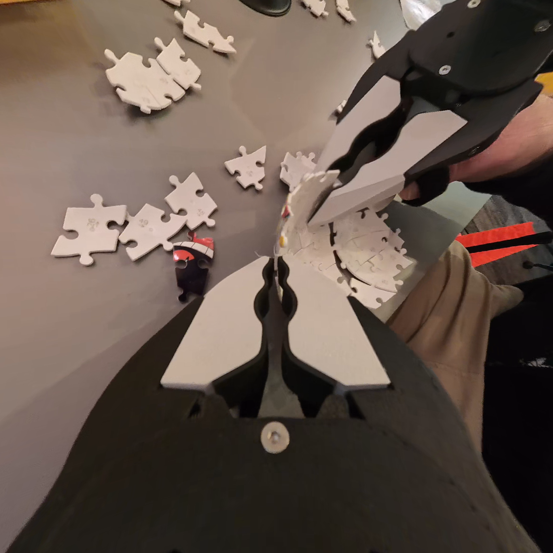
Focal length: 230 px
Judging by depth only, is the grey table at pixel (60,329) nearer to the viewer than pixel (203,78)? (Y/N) Y
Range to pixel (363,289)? approx. 20.3 centimetres
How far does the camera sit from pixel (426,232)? approx. 27.2 centimetres
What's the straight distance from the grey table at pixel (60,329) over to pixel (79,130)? approx. 11.5 centimetres
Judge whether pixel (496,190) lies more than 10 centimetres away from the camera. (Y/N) Y
